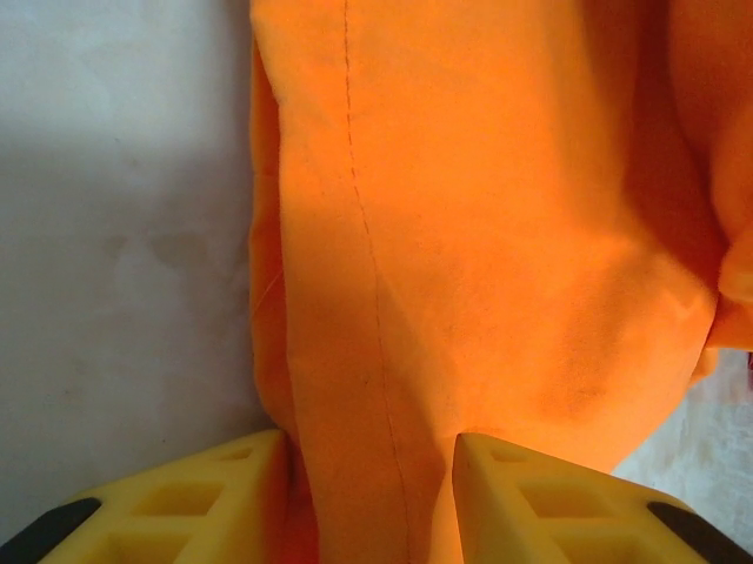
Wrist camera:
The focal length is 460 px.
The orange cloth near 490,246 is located 0.06 metres from the end effector's fingertips.
